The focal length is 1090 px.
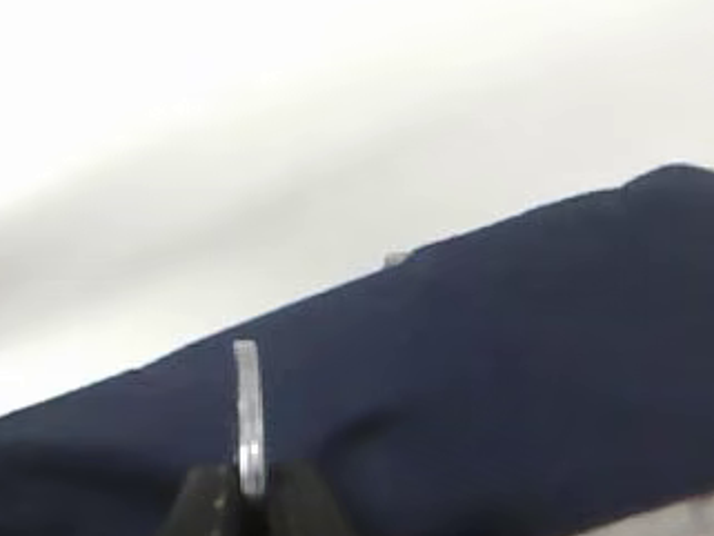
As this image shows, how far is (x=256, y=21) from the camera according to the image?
2.073 feet

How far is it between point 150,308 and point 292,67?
0.546ft

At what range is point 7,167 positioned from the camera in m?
0.61

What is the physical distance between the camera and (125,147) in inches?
23.23

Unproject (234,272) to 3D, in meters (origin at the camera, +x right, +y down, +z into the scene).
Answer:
(-0.056, 0.002, 0.499)

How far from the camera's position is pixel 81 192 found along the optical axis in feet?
1.89

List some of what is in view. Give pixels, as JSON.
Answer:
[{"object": "ring", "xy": [248, 412]}]

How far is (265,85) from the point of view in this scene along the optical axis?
1.927 ft

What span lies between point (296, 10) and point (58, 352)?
0.25 metres

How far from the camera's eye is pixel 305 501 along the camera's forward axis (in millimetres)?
105

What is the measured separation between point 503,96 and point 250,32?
0.17 metres

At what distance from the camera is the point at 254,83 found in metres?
0.59

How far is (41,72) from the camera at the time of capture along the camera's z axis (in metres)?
0.67

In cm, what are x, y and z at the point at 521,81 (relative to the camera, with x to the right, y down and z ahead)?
(7.7, -8.8, 52.7)

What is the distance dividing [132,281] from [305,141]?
0.366ft
